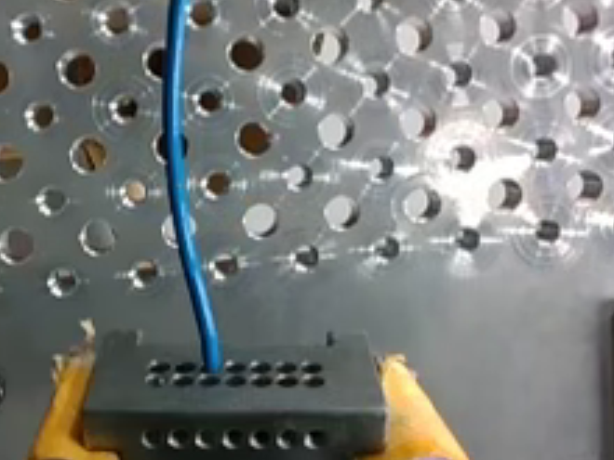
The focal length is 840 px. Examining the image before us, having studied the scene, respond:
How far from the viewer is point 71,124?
196mm

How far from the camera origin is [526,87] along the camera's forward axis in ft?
0.696

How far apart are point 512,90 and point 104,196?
10.2cm

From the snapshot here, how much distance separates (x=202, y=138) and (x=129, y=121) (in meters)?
0.018

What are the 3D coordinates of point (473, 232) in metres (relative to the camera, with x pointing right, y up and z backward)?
(0.041, -0.001, -0.214)

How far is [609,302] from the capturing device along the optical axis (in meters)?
0.221

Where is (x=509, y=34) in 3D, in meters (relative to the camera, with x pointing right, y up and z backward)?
(0.048, 0.046, -0.210)

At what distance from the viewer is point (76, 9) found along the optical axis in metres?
0.194

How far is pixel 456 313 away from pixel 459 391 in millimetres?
20

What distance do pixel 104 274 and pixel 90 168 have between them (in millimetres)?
26

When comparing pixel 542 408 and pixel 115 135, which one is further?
pixel 542 408

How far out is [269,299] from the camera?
0.207m

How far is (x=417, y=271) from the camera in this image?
213 mm

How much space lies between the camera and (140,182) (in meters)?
0.200

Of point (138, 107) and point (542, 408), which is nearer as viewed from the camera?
point (138, 107)

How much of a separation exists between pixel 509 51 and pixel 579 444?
4.00 inches

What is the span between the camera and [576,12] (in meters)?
0.212

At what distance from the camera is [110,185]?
7.82 inches

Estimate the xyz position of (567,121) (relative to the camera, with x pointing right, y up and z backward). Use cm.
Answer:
(6.3, 2.6, -21.5)

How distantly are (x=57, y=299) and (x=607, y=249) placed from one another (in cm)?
13.7
